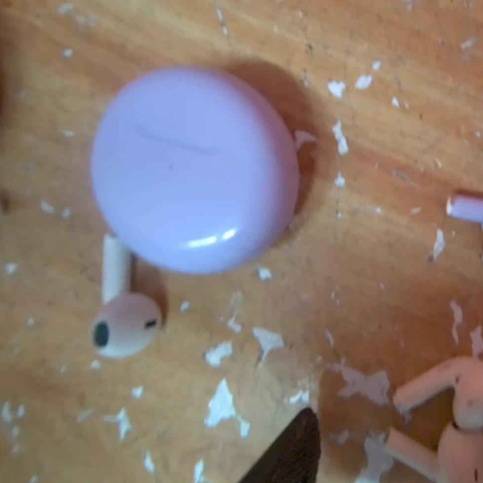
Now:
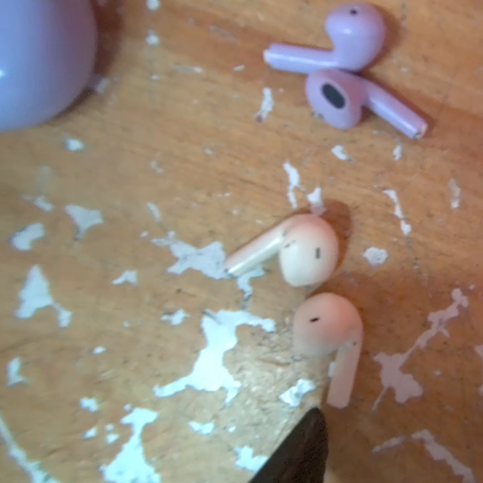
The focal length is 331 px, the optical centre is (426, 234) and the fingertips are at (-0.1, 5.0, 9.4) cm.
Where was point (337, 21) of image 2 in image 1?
out of view
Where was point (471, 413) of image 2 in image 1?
out of view
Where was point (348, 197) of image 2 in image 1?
out of view
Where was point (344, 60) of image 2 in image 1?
out of view
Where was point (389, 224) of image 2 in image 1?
out of view
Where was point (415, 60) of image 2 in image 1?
out of view
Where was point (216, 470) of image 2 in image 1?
out of view
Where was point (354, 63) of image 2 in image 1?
out of view
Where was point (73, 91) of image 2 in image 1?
[276, 234]
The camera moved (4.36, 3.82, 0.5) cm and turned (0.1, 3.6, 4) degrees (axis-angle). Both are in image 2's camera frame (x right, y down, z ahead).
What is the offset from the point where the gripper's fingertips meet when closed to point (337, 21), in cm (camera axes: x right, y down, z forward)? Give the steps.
In image 1: out of view, so can't triangulate
Depth by eye ≈ 8.5 cm
Right of the camera ≈ -2.3 cm
Down from the camera ≈ -5.1 cm
Offset = (right, down, depth) - fingertips = (-2.3, -5.1, 8.5) - (-0.1, 5.0, 9.4) = (-2.2, -10.1, -0.9) cm
Is that point where the fingertips would close? no
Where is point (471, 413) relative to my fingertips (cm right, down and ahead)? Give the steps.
In image 1: out of view, so can't triangulate
Depth by eye ≈ 10.2 cm
Right of the camera ≈ 1.4 cm
Down from the camera ≈ 5.2 cm
Offset = (right, down, depth) - fingertips = (1.4, 5.2, 10.2) - (-0.1, 5.0, 9.4) = (1.5, 0.2, 0.8) cm
Is that point where the fingertips would close? maybe
